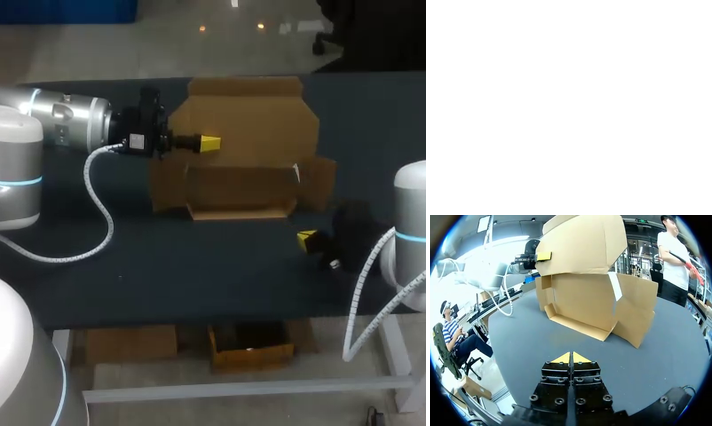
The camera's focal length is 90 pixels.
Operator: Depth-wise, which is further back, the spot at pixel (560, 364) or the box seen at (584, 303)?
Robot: The box seen at (584, 303).
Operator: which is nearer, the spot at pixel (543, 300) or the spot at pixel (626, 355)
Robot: The spot at pixel (626, 355).
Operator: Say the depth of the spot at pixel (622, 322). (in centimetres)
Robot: 17.4 cm.
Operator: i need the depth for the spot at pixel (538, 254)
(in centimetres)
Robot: 17.2 cm.
